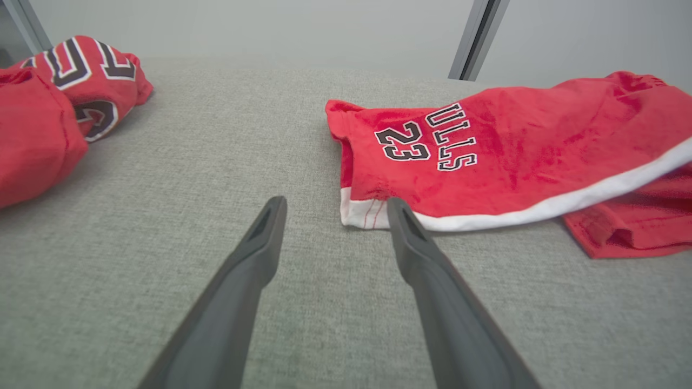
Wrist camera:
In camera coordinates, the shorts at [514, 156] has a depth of 16.5 cm.
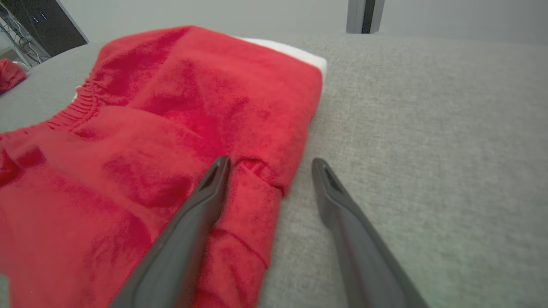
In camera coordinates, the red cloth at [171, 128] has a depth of 10.2 cm.
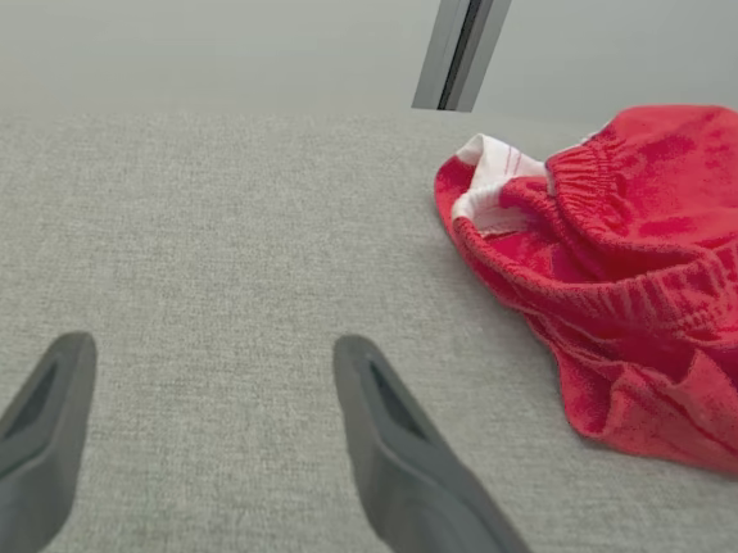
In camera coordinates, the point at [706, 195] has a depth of 23.6 cm.
